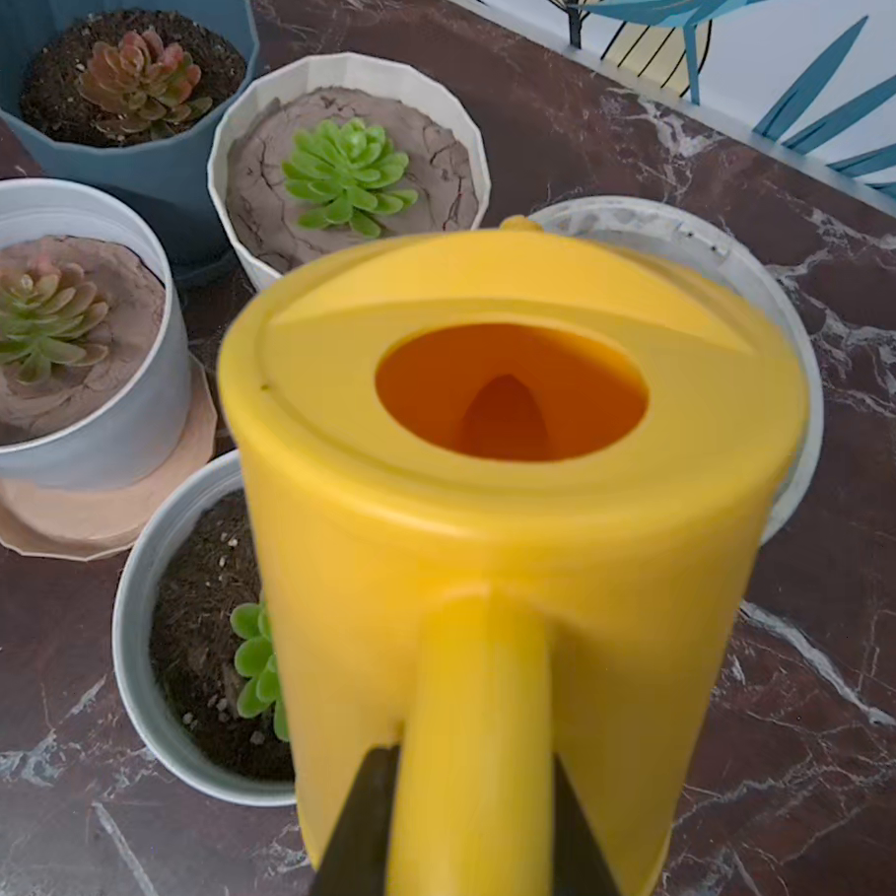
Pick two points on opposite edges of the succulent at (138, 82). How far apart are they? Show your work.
True span ≈ 5.8 cm
Edge pixels: (89, 100), (195, 63)
Apparent span = √((195 − 89)² + (100 − 63)²) = 112 px
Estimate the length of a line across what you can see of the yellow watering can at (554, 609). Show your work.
True span ≈ 9.4 cm
Edge pixels: (484, 231), (601, 855)
Apparent span = √((601 − 484)² + (855 − 231)²) = 635 px
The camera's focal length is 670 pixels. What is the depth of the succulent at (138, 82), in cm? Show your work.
Depth = focal length × true span / apparent span = 670 × 5.8 / 112 = 34.7 cm
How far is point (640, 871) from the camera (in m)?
0.12
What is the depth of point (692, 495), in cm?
8.0
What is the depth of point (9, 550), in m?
0.37
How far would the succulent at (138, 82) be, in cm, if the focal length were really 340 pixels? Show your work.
Depth = focal length × true span / apparent span = 340 × 5.8 / 112 = 17.6 cm
